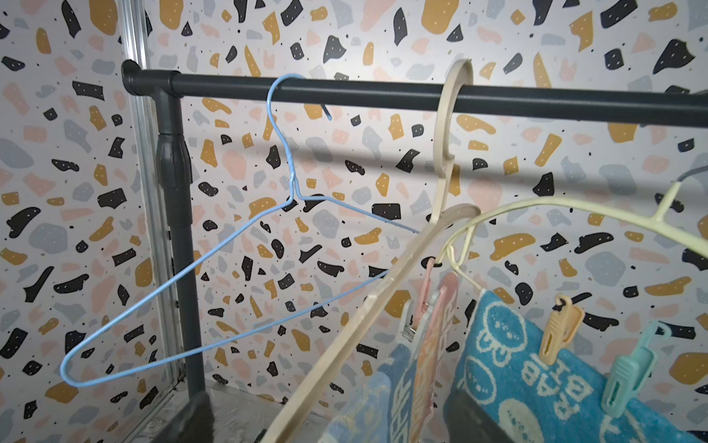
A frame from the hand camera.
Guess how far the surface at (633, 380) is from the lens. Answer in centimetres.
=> 24.6 centimetres
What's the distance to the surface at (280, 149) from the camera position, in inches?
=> 24.4 inches
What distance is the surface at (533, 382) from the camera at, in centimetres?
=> 30.9 centimetres
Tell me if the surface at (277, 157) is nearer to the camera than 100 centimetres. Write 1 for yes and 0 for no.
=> 1
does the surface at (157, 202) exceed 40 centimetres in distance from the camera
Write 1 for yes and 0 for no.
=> 1
